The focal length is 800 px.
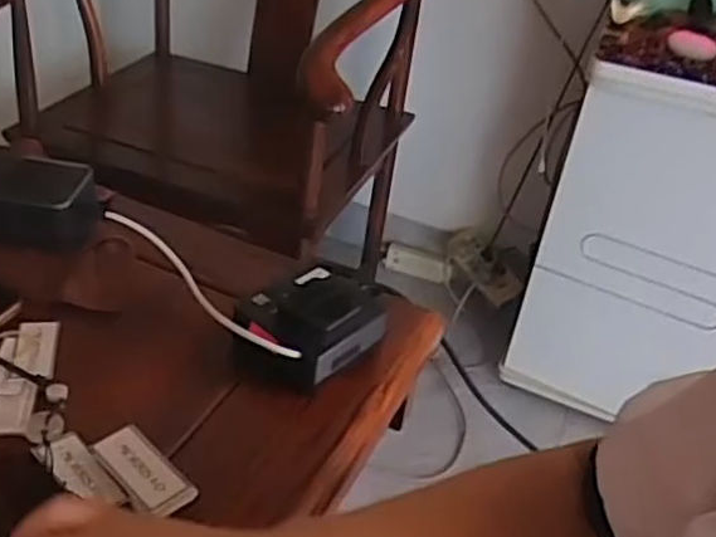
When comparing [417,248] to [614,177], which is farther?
[417,248]

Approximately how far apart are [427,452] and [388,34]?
728 mm

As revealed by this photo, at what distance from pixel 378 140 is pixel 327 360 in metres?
0.927

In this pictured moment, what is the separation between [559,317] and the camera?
59.26 inches

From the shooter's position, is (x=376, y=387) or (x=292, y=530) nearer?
(x=292, y=530)

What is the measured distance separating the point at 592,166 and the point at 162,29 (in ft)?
4.193

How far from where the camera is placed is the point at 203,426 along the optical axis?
1.514ft

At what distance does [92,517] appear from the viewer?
309mm

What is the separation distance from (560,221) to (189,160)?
0.649 m

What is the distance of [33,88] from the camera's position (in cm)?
134.5

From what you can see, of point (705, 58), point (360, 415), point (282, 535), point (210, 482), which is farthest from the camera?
point (705, 58)

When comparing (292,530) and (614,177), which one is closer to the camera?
(292,530)

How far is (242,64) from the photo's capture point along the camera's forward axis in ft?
7.963

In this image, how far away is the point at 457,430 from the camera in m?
1.471

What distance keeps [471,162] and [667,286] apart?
0.587m

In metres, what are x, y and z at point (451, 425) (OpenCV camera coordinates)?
(0.167, 0.286, 1.470)

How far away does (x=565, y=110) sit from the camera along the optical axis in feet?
4.982

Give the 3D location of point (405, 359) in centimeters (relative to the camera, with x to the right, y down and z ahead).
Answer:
(3.2, 6.1, 54.5)

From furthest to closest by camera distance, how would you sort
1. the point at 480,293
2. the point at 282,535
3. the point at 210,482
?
the point at 480,293 > the point at 210,482 > the point at 282,535

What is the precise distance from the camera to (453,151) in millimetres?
1794

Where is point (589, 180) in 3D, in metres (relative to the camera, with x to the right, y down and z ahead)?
(0.384, -0.147, 1.370)

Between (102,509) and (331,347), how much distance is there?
0.206 meters

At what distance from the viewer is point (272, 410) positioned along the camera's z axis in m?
0.486
